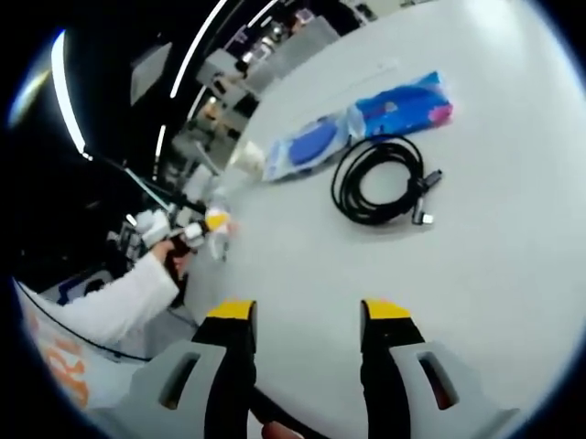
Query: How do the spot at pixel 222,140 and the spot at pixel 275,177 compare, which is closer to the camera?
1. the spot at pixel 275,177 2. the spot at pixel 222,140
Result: 1
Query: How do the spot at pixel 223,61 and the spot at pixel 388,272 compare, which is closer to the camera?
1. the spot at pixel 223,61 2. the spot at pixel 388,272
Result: 2
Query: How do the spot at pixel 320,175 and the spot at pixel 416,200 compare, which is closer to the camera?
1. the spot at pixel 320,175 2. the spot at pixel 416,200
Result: 2
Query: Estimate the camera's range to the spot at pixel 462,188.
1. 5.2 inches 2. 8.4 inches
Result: 1
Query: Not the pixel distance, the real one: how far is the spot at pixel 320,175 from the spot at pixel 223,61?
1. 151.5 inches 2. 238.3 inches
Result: 1
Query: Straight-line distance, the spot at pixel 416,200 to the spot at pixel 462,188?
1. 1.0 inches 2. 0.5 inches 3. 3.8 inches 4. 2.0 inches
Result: 4
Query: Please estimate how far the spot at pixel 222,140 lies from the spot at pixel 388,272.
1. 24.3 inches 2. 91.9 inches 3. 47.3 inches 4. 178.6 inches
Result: 4
